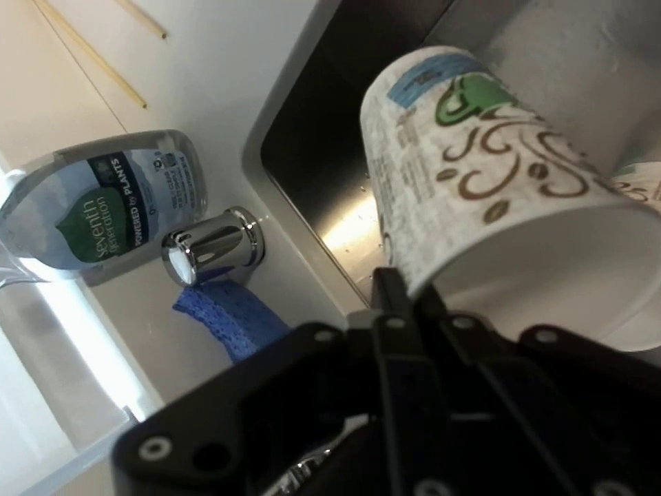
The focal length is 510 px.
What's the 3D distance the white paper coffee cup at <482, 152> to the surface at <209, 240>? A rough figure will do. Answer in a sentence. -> The segment joining the white paper coffee cup at <482, 152> and the surface at <209, 240> has a length of 24 cm.
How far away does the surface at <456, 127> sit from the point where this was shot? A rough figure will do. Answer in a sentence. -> The surface at <456, 127> sits 16 cm from the camera.
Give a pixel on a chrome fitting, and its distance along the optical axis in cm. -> <217, 248>, 35 cm
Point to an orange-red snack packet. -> There isn't an orange-red snack packet in this view.
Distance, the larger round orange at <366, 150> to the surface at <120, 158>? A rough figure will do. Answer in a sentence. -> I can't find the larger round orange in this picture.
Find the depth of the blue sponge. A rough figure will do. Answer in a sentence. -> Seen from the camera, the blue sponge lies at a depth of 34 cm.
